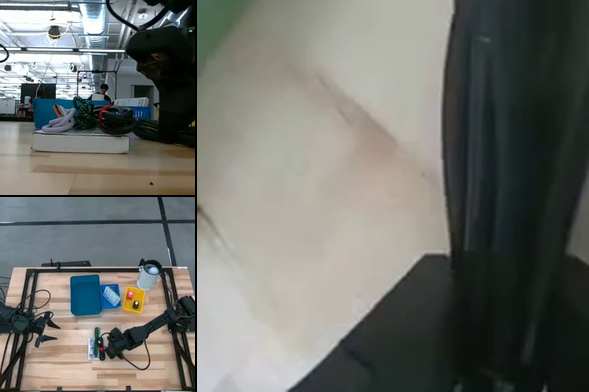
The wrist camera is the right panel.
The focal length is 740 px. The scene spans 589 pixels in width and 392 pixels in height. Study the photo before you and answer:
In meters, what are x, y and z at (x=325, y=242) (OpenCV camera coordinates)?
(-0.009, 0.007, 0.106)

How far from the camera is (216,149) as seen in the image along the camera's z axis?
0.108 metres

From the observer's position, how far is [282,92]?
10.4cm

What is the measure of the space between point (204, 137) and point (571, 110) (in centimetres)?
5.3

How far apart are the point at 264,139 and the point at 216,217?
0.046 ft

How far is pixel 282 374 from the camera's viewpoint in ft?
0.365

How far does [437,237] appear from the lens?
0.334 feet

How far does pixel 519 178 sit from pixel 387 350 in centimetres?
2.7

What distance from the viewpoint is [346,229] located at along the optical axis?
105 millimetres

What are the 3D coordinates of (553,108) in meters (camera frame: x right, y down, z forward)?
(0.019, -0.010, 0.086)

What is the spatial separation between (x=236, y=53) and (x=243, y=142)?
13 millimetres

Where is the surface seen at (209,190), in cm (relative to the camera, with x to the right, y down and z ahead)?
(-2.7, -0.1, 10.9)

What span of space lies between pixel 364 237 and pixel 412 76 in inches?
0.93

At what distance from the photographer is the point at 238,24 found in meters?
0.104

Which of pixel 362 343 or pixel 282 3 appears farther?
pixel 282 3

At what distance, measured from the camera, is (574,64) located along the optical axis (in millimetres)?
85

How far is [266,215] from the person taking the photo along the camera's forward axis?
108mm

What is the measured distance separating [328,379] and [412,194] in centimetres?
3.8

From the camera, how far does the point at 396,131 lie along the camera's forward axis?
101 millimetres
